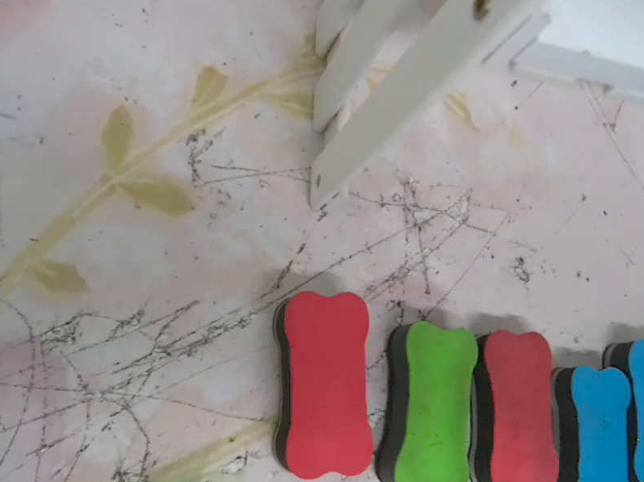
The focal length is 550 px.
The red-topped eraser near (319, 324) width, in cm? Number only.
3.5
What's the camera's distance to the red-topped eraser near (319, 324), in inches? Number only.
8.9
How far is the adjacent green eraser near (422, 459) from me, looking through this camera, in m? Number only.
0.235
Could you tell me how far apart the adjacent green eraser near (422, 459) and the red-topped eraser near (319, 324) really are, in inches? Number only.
2.8
